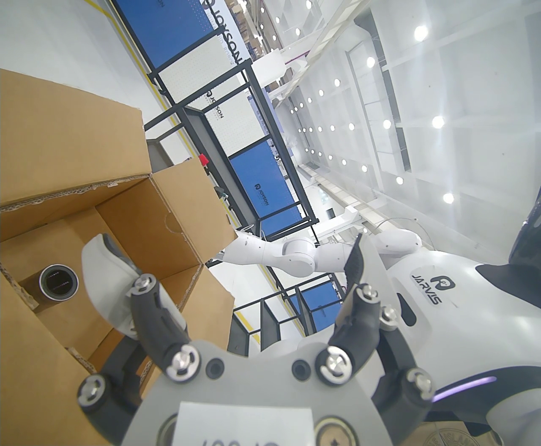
the blue wall panels @ (270,186) camera depth: 3.18 m.
the surface at (215,123) z distance from camera: 2.82 m.
depth gap the surface at (255,113) vs the surface at (109,334): 2.37 m.
sensor-to-surface at (225,31) distance: 2.46 m.
estimated 3D distance, the surface at (142,75) to the blue wall panels @ (270,186): 2.17 m.
the surface at (225,31) to the surface at (151,69) straight line: 1.07 m.
the surface at (151,69) depth value: 2.49 m.
the surface at (246,296) z-depth: 2.64 m.
